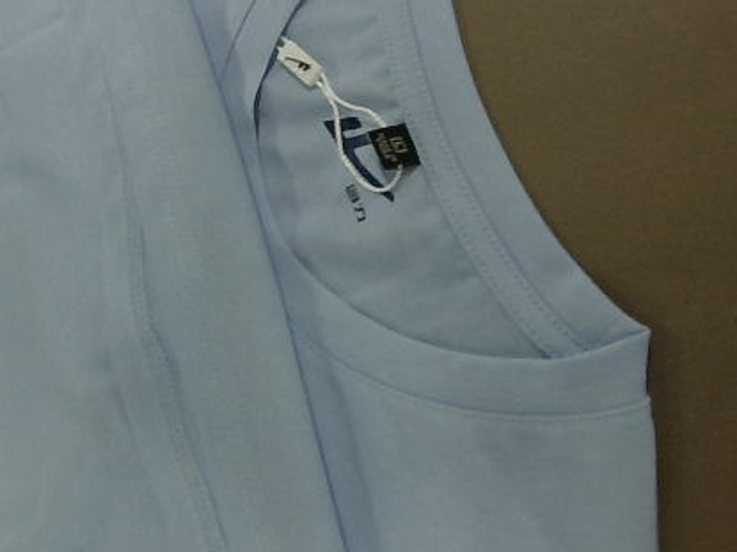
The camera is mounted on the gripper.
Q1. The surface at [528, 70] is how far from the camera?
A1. 26 cm

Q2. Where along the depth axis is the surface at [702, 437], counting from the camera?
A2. 24 cm

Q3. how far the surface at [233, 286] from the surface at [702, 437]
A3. 15 cm

